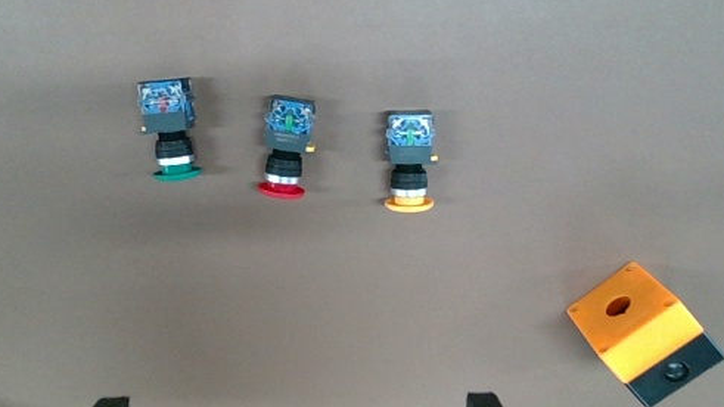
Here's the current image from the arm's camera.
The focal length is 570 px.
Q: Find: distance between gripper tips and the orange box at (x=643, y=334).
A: 35.8 centimeters
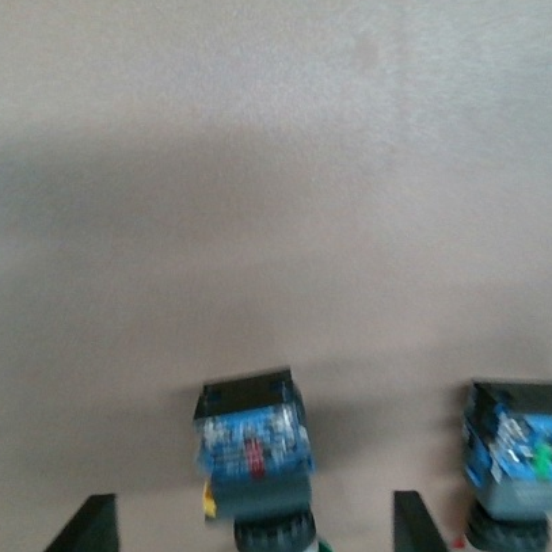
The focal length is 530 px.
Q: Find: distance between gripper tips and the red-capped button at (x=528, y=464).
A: 9.2 centimeters
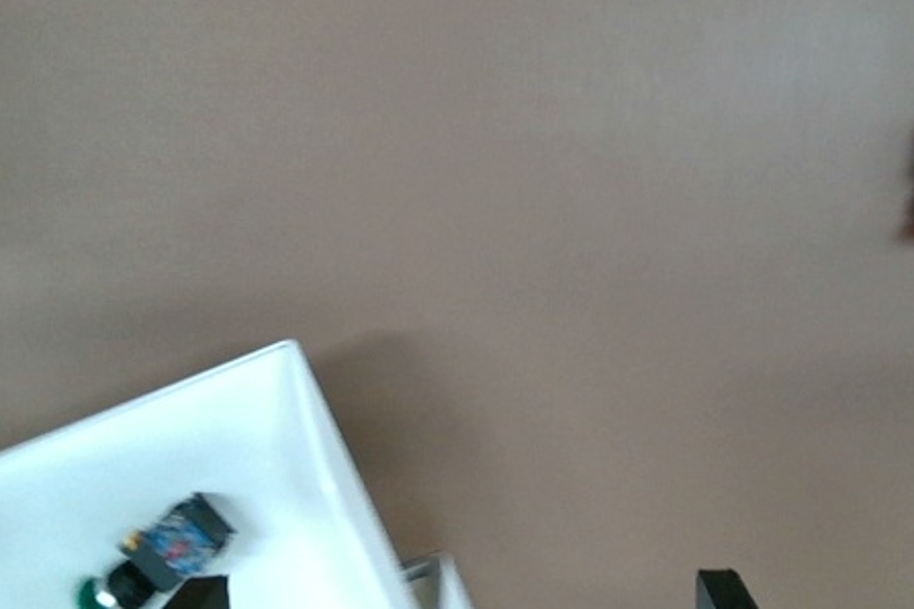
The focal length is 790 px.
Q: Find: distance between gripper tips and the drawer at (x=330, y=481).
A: 25.1 centimeters
